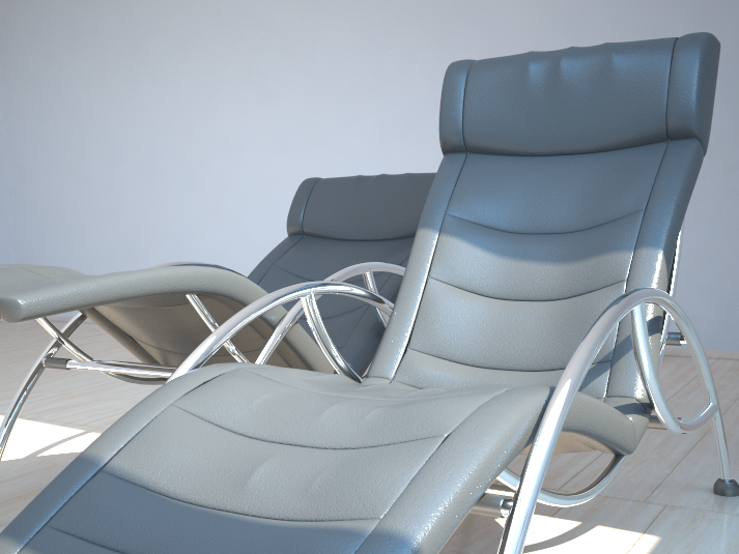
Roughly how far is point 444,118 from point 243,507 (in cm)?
154

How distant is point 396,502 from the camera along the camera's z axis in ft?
3.89

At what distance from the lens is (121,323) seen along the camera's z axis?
2661 mm

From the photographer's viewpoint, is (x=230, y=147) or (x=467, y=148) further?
(x=230, y=147)

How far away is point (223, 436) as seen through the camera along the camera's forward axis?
58.7 inches

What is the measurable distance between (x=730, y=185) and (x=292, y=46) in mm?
2785

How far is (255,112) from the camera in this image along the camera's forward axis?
236 inches

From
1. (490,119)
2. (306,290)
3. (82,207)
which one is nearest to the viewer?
(306,290)

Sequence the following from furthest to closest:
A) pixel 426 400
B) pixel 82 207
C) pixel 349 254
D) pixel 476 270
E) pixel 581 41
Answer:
pixel 82 207
pixel 581 41
pixel 349 254
pixel 476 270
pixel 426 400

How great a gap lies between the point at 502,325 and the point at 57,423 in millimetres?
2248

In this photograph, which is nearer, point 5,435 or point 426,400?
point 426,400

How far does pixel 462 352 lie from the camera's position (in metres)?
2.22

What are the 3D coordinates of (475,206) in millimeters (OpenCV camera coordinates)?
(281, -187, 2438)

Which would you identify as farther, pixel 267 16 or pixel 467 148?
pixel 267 16

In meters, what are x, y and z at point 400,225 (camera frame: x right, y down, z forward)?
(0.11, -0.19, 3.35)

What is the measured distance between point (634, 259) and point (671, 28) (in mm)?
2891

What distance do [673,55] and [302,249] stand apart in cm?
162

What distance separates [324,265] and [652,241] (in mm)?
1494

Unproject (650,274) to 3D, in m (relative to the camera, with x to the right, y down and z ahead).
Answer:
(0.63, 0.00, 2.05)

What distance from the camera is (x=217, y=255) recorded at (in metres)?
6.27

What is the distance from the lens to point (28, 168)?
23.6 feet

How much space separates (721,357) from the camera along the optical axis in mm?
4576

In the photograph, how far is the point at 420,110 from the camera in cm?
535
